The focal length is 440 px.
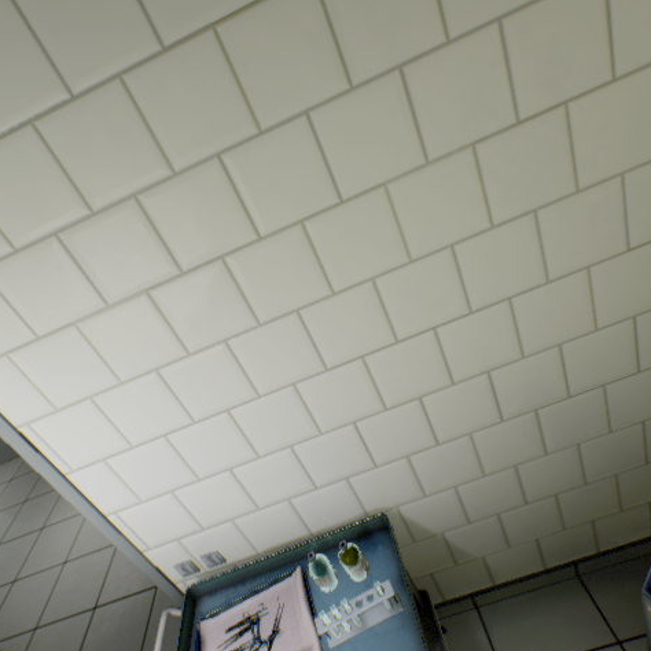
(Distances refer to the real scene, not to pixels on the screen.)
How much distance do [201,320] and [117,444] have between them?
0.59m

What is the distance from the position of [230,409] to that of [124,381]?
1.18ft

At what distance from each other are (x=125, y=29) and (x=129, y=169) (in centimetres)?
31

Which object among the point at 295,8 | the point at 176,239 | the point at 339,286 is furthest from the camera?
the point at 339,286

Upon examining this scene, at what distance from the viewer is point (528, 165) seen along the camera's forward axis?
1.22 m

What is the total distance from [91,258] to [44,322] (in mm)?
266

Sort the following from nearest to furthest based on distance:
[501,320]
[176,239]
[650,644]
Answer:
[176,239] → [501,320] → [650,644]

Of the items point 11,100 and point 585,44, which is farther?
point 585,44

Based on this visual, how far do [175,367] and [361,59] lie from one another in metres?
1.03

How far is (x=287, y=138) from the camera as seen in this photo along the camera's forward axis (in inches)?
44.1

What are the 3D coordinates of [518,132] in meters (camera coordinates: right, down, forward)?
(0.51, -0.51, 1.17)

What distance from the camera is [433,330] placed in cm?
144

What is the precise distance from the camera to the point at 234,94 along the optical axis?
1060 mm

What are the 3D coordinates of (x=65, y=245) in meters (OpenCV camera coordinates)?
(-0.72, -0.22, 1.19)

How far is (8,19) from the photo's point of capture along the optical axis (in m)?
0.94

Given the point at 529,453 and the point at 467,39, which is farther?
the point at 529,453

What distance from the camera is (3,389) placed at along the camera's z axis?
1.39 meters

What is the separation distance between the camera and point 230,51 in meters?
1.02

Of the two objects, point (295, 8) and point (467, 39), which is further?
point (467, 39)

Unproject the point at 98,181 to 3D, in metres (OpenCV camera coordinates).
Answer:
(-0.60, -0.38, 1.12)

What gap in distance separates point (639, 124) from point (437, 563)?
1.87 meters

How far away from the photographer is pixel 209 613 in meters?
1.76

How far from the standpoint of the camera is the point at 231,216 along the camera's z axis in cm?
120
